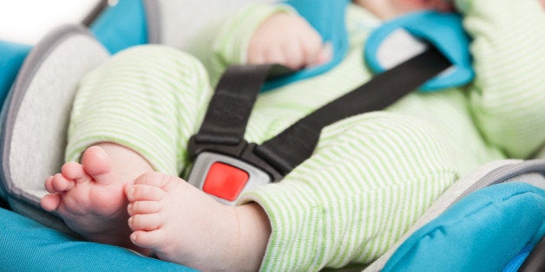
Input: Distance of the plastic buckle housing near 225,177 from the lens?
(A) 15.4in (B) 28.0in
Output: B
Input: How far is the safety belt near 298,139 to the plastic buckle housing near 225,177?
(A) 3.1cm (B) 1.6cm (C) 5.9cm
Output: C
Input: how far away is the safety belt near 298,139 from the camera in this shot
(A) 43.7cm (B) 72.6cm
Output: B
